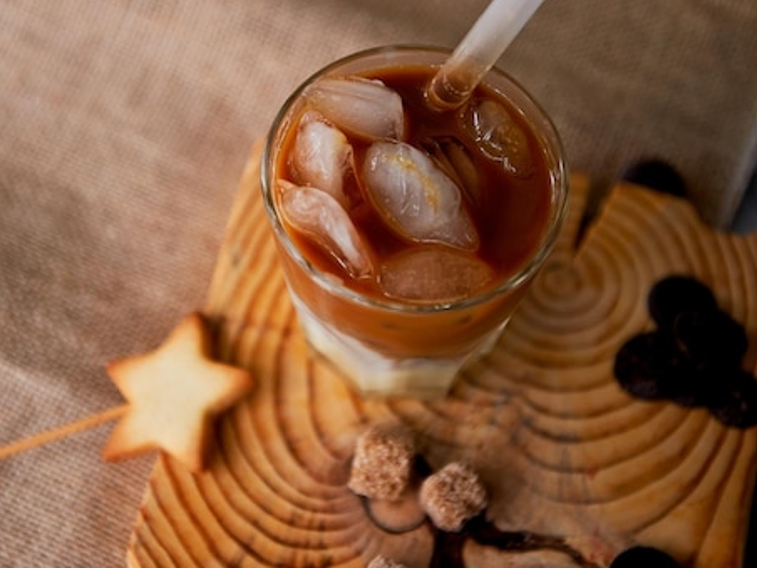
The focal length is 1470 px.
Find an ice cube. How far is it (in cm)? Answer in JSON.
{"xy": [434, 275], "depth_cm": 39.5}
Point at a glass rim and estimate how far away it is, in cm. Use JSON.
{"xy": [387, 302], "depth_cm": 39.0}
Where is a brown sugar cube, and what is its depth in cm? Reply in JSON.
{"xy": [382, 463], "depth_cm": 43.7}
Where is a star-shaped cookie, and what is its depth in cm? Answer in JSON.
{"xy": [175, 397], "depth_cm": 45.3}
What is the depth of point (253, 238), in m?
0.481
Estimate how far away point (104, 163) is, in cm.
52.1
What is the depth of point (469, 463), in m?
0.447
